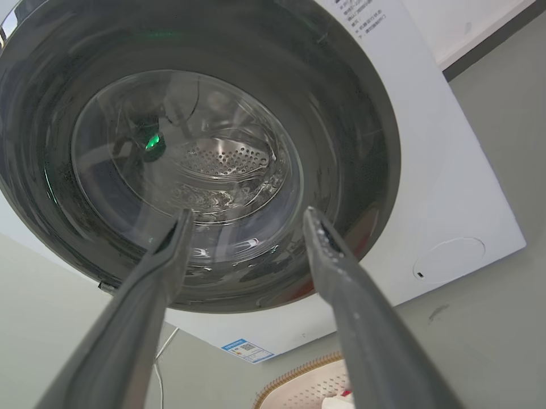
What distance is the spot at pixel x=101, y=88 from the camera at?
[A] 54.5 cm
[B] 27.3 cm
B
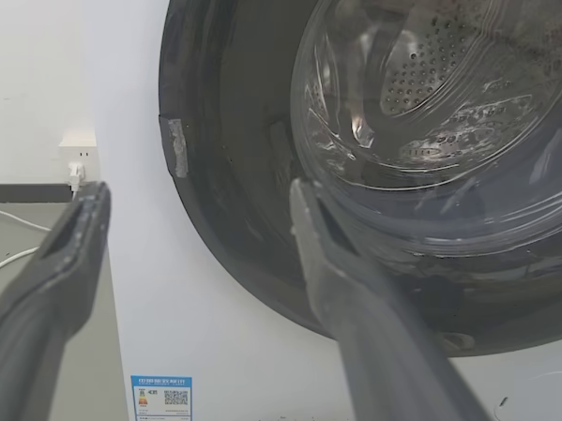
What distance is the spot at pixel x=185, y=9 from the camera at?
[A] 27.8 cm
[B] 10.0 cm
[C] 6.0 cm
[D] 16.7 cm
A
